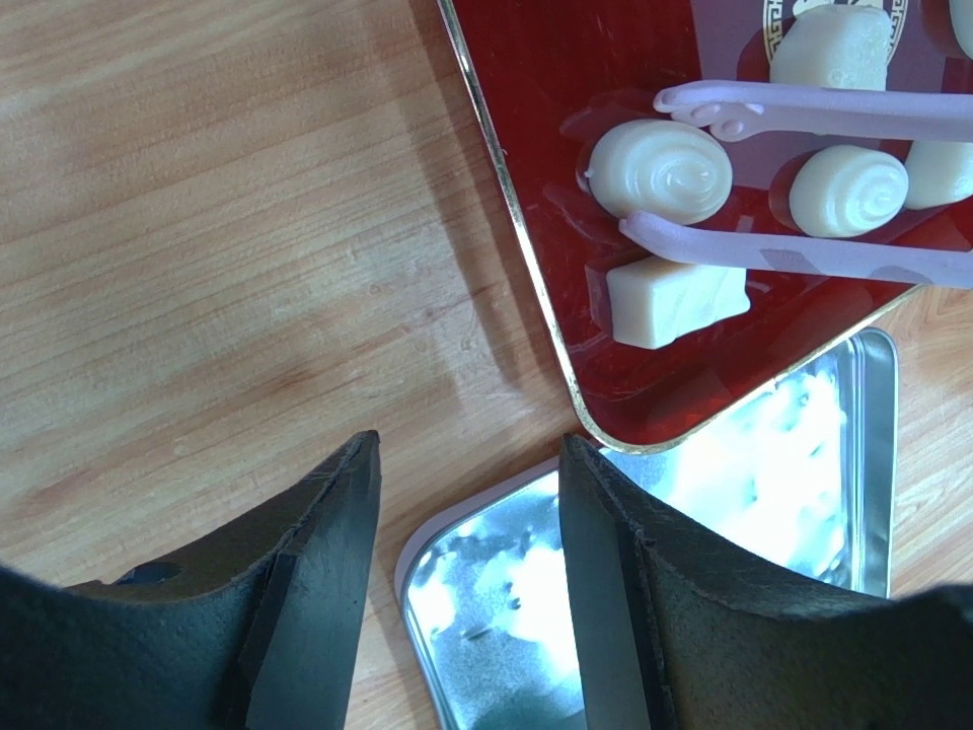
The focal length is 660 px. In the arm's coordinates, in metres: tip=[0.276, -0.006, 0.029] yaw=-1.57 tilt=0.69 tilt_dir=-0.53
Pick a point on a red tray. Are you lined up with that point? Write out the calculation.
Red tray: pixel (569, 62)
Where the gripper would land if lowered vertically: (433, 420)
Gap right in the picture ≈ 0.033 m
Gap up in the picture ≈ 0.087 m
Picture right, in the arm's axes = (cos(yaw), sin(yaw)) = (cos(-1.57), sin(-1.57)) = (0.001, -1.000)
Picture up, in the arm's axes = (-sin(yaw), cos(yaw)) = (1.000, 0.001)
Move = gap right × picture right + gap up × picture up = 0.033 × (0.001, -1.000) + 0.087 × (1.000, 0.001) = (0.087, -0.033) m
Goal = tip + move = (0.276, -0.006) + (0.087, -0.033) = (0.363, -0.039) m
Length of the move = √(0.087² + (-0.033)²) = 0.093 m
Lined up (within 0.02 m)? 0.093 ≥ 0.02, so no
